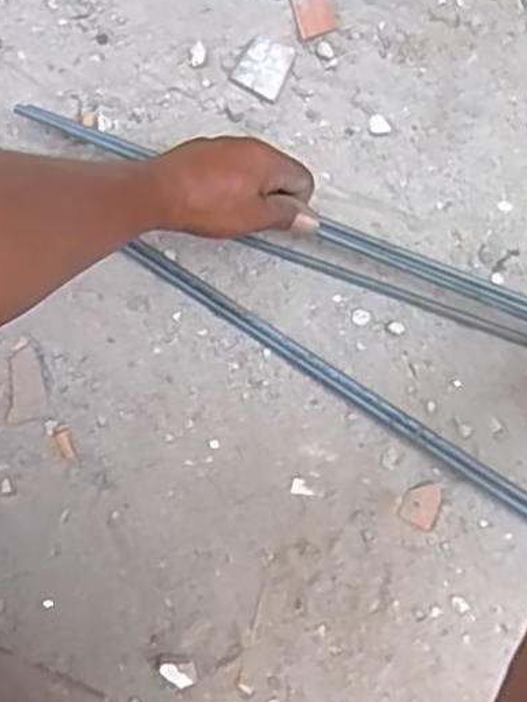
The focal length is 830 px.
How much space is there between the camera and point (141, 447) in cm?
64.7

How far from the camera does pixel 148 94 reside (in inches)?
26.51

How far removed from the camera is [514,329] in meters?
0.67

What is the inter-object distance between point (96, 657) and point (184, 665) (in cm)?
6.7

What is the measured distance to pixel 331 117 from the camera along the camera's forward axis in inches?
27.14

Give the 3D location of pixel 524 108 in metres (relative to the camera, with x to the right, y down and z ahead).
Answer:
(0.224, -0.211, 0.709)

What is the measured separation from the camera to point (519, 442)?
26.05 inches

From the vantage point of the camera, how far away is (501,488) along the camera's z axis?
2.126 ft

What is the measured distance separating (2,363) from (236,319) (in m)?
0.19

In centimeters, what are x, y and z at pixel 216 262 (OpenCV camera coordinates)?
(-3.9, -7.3, 65.8)

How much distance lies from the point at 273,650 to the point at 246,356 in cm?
21.7

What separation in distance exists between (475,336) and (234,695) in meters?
0.33

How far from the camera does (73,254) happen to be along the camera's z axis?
41.0 cm

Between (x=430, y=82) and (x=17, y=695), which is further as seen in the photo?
(x=430, y=82)

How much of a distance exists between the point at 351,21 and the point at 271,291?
0.845 ft

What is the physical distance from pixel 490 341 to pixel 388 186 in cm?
14.9

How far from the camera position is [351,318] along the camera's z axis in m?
0.66

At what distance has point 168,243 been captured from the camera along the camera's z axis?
0.65m

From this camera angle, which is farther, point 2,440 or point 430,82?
point 430,82

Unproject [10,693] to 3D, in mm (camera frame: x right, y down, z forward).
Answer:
(-185, 245, 622)
